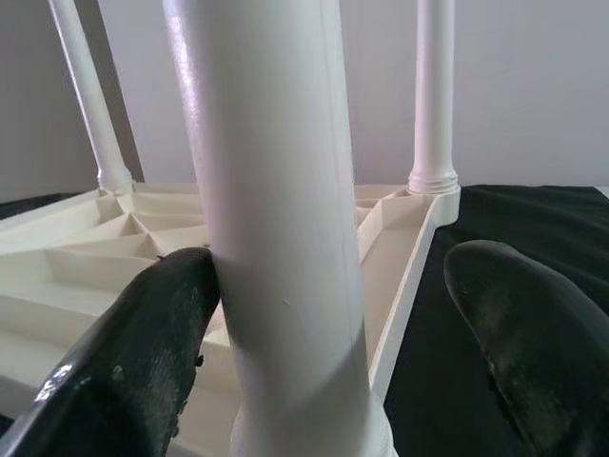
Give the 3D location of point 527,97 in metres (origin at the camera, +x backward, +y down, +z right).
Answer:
(-0.391, -0.123, 0.229)

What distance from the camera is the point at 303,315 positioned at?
8.3cm

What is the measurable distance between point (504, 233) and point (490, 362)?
28.4cm

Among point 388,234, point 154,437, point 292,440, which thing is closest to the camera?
point 154,437

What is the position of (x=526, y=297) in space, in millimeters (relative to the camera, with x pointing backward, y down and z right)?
(-71, 14, 42)

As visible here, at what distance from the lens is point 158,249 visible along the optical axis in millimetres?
332

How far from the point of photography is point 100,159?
1.701ft

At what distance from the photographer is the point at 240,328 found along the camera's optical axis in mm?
88

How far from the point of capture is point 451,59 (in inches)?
12.85

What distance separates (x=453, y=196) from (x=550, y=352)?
0.987 feet

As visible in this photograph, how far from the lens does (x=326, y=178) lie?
8.0 cm

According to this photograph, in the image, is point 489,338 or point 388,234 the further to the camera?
point 388,234

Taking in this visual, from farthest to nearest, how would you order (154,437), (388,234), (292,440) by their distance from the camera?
(388,234)
(292,440)
(154,437)

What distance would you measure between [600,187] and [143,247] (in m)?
0.440

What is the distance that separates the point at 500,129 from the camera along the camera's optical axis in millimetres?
406

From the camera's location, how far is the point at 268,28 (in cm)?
6.9

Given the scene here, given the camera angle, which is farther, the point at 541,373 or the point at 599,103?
the point at 599,103

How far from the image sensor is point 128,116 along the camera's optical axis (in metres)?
0.586

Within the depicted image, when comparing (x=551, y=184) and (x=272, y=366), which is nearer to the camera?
(x=272, y=366)

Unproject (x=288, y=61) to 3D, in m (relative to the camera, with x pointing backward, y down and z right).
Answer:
(-0.072, -0.029, -0.002)

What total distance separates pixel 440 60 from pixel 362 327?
288 mm

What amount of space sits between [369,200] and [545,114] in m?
0.209
